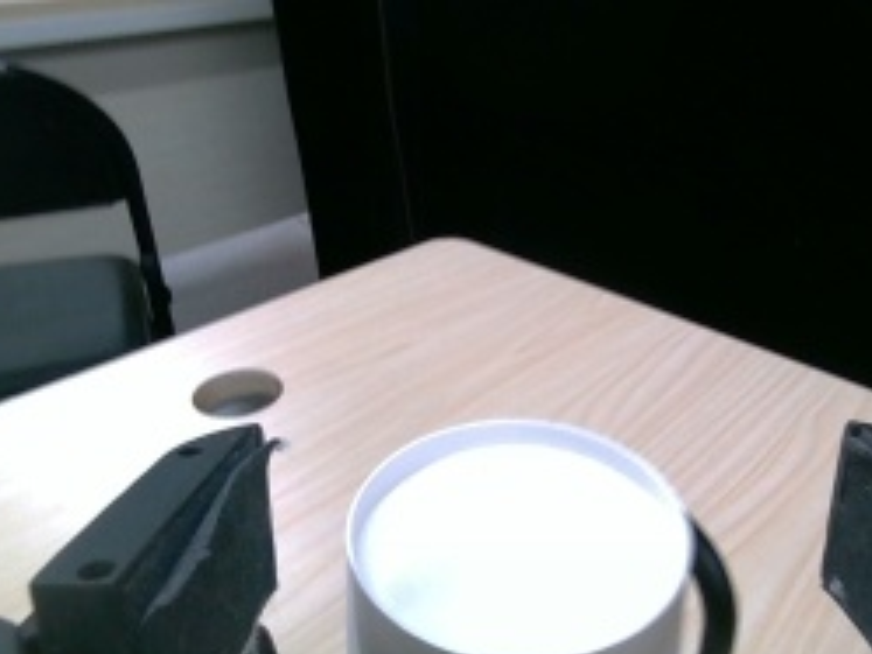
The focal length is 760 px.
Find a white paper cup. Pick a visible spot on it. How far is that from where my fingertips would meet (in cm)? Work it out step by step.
Where the fingertips would meet: at (538, 470), depth ≈ 11.4 cm
White paper cup: at (520, 536), depth ≈ 13.1 cm
Ahead = object depth - fingertip depth = 13.1 - 11.4 = 1.7 cm
Right of the fingertips ≈ -0.2 cm
Down from the fingertips ≈ 1.3 cm
Total distance = sqrt(ahead^2 + right^2 + down^2) = sqrt(1.7^2 + (-0.2)^2 + 1.3^2) = 2.1 cm
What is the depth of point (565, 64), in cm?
120.6
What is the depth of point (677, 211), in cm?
116.7
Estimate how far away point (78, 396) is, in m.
0.426
